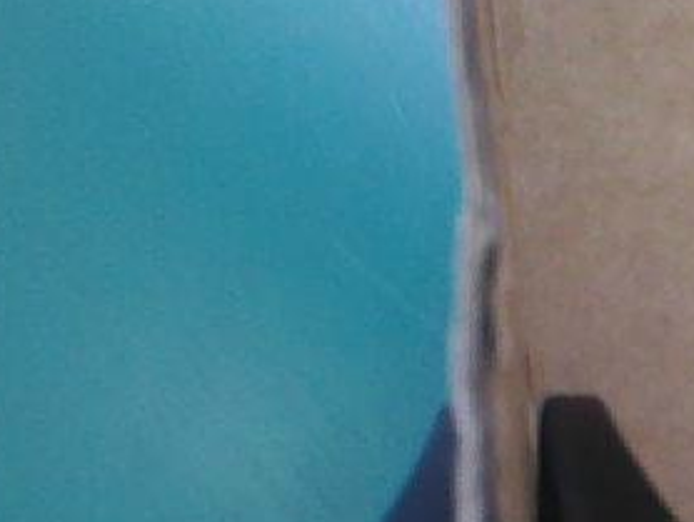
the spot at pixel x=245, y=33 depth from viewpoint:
13.9 inches
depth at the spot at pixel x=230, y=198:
13.9 inches
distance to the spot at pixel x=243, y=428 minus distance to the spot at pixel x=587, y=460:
9.7 inches
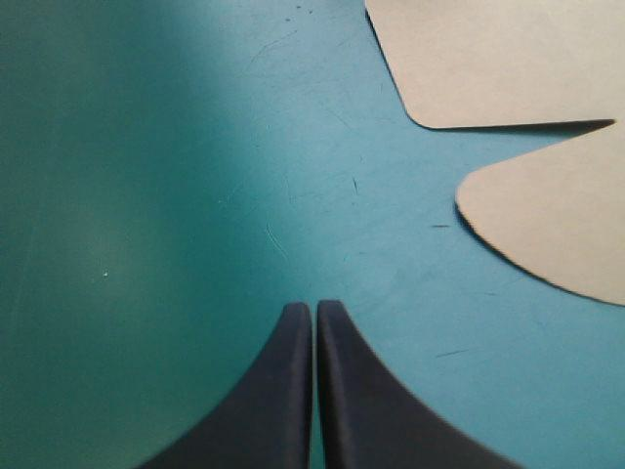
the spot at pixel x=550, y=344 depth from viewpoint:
8.4 inches
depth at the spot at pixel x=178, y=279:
9.9 inches
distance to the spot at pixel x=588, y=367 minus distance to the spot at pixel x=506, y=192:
-1.6 inches
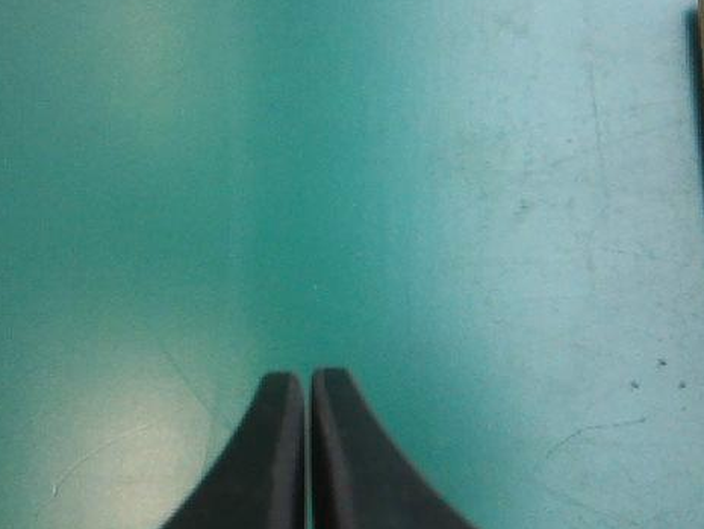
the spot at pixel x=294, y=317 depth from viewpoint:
12.6 inches
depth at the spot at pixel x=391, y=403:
12.2 inches
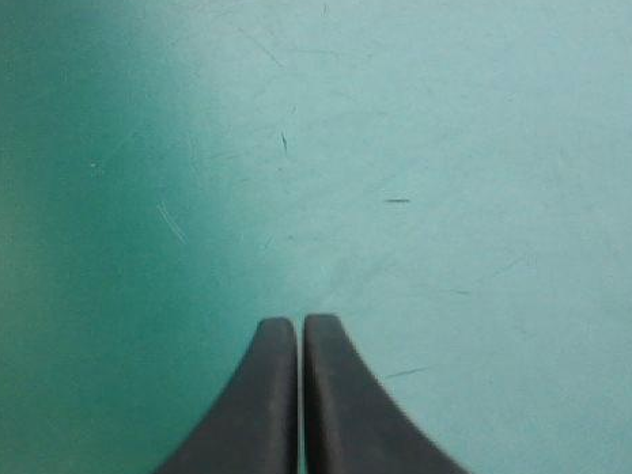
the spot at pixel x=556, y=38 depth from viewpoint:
10.8 inches
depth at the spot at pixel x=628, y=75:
10.5 inches
